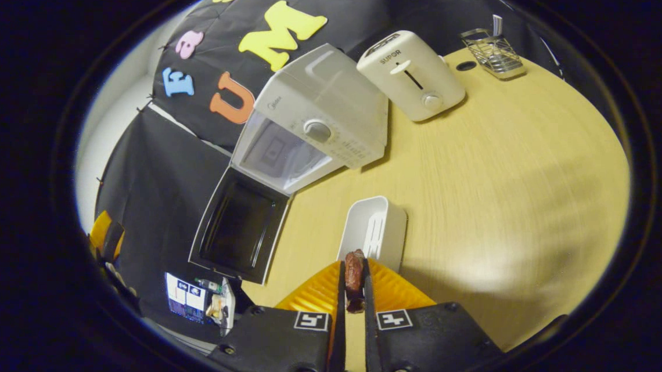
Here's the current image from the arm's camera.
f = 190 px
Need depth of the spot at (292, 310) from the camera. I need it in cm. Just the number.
7.3

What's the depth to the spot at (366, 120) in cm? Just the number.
29.2

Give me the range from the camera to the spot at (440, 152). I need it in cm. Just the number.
22.8

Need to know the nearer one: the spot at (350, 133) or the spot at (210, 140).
spot at (350, 133)

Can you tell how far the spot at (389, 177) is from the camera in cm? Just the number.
29.1

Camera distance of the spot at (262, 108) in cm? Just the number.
25.1

